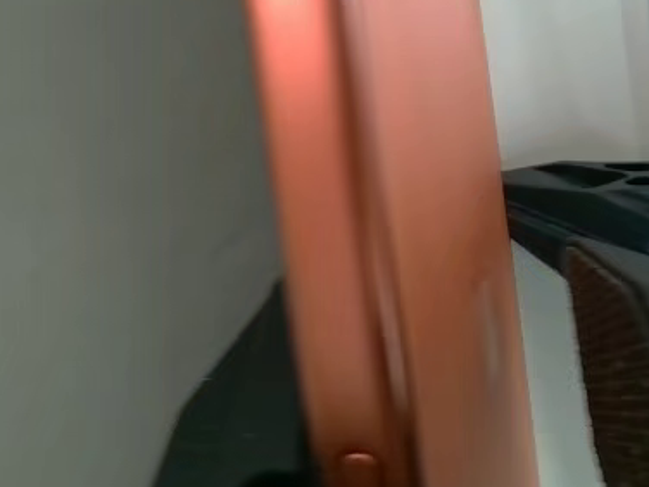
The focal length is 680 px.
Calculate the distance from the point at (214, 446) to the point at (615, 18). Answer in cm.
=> About 15.1cm.
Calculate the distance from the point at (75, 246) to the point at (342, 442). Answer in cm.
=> About 3.8cm.
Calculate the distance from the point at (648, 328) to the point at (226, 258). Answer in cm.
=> About 4.8cm.
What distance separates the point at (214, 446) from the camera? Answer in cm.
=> About 6.6cm from the camera.
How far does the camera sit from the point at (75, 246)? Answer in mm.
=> The point at (75, 246) sits about 80mm away.
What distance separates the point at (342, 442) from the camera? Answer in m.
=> Somewhere near 0.063m.
